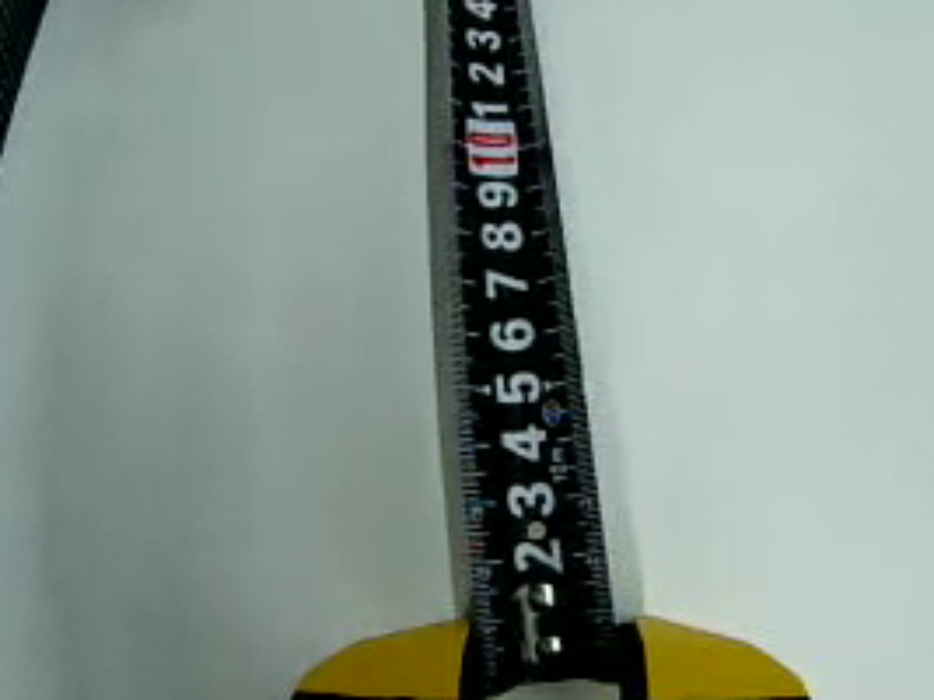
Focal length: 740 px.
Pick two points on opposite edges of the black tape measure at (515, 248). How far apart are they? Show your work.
Real size ≈ 2.3 cm
Endpoints: (439, 258), (560, 243)
Size in the image = √((560 − 439)² + (258 − 243)²) = 122 px
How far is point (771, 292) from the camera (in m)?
0.150
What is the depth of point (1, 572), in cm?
12.8
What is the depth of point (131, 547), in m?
0.132
